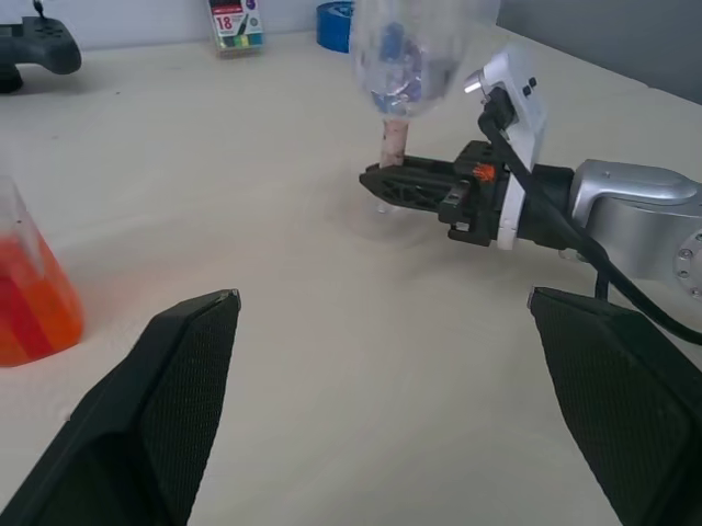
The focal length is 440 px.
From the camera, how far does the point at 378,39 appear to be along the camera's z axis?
237mm

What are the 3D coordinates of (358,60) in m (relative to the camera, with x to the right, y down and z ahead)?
(0.004, -0.120, 0.253)

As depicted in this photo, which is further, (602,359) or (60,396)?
(60,396)

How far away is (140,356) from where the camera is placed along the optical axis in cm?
6.9

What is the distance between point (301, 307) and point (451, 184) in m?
0.120

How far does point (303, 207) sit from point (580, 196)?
200mm

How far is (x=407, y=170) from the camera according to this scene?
28.8 cm

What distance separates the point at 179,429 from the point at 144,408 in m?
0.011

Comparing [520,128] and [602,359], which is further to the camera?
[520,128]

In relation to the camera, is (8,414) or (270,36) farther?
(270,36)

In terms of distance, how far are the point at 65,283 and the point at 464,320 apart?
23.8 centimetres

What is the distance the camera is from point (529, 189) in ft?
0.729

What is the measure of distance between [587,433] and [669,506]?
0.77 inches

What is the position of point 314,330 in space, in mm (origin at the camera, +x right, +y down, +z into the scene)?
(-22, 39, 259)

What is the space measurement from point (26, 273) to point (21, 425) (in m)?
0.074

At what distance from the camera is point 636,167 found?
0.759ft

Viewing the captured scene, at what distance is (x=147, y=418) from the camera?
0.060m

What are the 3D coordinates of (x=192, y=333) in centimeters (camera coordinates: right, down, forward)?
(-2.8, 1.2, 7.7)

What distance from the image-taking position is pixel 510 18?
869mm

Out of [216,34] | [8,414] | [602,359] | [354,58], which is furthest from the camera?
[216,34]

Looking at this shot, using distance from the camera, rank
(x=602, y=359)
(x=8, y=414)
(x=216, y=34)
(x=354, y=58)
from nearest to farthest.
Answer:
(x=602, y=359), (x=8, y=414), (x=354, y=58), (x=216, y=34)

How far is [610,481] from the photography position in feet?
0.241

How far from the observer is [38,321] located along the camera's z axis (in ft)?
0.728
